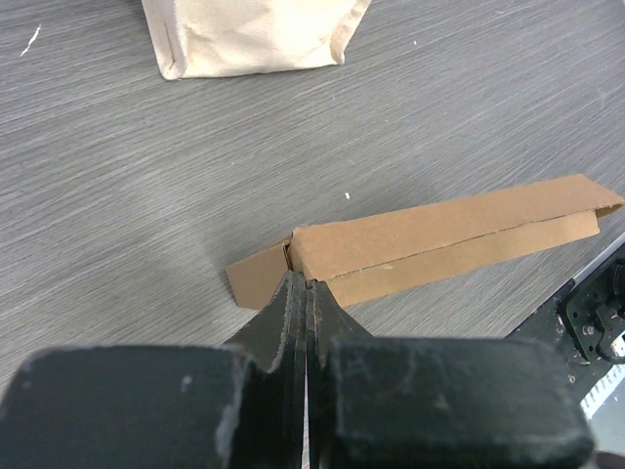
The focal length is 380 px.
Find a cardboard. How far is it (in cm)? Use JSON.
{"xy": [381, 254], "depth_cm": 15.0}
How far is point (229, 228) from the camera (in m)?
0.278
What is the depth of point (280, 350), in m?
0.075
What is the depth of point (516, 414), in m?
0.031
